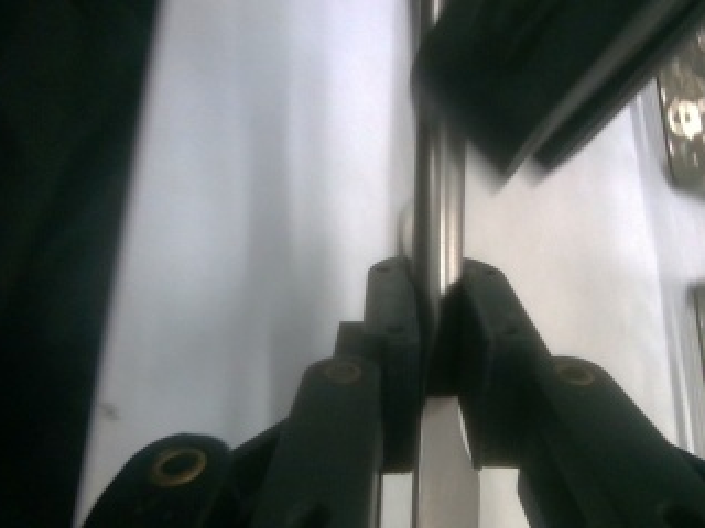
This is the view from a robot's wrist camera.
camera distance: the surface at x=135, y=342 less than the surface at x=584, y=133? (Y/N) N
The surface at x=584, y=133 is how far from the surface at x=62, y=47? 11.2 cm
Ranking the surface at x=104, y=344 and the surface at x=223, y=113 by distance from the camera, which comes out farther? the surface at x=223, y=113
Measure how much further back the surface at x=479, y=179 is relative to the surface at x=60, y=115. 6.0 cm
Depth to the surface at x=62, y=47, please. 11.2 cm
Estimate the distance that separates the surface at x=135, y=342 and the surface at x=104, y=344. 0.6 cm
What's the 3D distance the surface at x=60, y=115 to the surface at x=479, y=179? 12.4 cm
